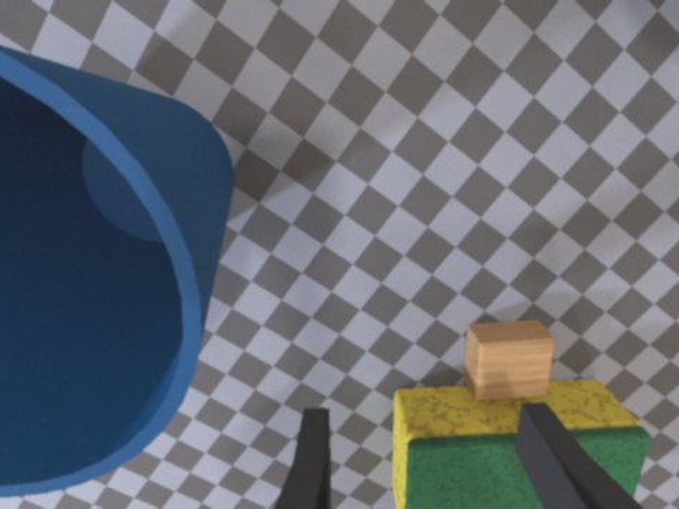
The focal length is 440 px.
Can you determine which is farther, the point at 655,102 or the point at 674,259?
the point at 674,259

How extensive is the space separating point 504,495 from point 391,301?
9.4 cm

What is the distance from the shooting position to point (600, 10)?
0.515 feet

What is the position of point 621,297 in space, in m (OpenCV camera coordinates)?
(0.127, 0.019, 0.200)

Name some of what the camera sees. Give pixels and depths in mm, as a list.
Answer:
- block (508, 359): 187 mm
- cup (34, 263): 133 mm
- sponge (481, 444): 178 mm

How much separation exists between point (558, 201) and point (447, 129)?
5.6cm

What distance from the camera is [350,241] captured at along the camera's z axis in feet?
0.601

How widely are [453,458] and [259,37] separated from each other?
0.177 meters

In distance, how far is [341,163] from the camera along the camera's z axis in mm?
171

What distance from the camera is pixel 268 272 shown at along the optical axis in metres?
0.186

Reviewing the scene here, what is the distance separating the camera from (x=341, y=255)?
18.5 cm

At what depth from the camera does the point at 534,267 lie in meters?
0.192

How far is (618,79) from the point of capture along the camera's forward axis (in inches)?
6.53

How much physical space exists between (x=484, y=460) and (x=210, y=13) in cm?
19.8

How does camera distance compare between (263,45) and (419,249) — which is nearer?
(263,45)

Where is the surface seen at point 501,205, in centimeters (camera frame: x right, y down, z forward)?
(6.6, -2.0, 18.1)

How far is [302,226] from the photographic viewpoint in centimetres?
18.0
